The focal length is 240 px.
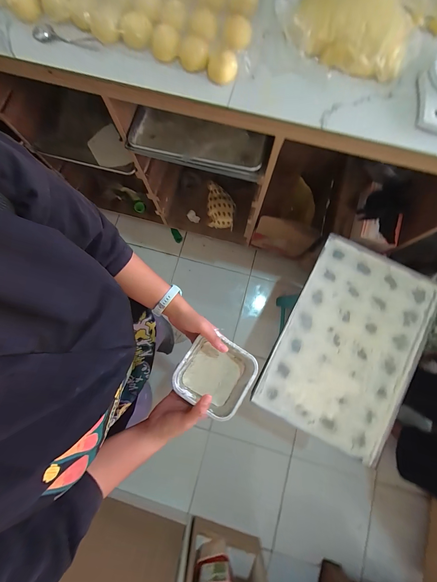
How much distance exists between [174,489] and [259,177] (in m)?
1.34

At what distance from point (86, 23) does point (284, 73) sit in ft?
1.49

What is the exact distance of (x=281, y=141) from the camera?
1.899 feet

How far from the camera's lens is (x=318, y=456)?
3.716 feet

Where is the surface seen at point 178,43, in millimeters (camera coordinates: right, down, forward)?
(-88, -545, 531)

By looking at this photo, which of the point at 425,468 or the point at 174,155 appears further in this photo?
the point at 425,468

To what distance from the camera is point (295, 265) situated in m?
1.19

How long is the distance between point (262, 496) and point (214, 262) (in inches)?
44.87

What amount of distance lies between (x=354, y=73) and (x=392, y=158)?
0.20m

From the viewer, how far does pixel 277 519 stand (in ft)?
3.54

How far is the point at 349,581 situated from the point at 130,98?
189.0 cm

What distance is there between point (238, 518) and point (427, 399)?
0.95 metres

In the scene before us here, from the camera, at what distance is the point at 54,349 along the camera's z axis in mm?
214

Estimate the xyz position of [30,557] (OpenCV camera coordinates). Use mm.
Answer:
(-185, 262, 237)

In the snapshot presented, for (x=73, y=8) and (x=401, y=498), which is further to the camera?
(x=401, y=498)

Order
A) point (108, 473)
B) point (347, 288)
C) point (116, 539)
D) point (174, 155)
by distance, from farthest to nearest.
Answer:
point (116, 539) → point (347, 288) → point (174, 155) → point (108, 473)

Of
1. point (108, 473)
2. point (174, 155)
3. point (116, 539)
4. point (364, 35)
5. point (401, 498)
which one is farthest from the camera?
point (401, 498)

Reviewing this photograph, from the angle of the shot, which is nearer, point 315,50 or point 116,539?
point 315,50

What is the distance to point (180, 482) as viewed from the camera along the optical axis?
111.3 centimetres

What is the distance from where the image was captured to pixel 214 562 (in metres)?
0.91

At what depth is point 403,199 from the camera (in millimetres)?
880

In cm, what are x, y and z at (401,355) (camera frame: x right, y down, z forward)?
(57.6, 20.3, 76.0)

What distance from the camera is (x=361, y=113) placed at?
52.1 cm
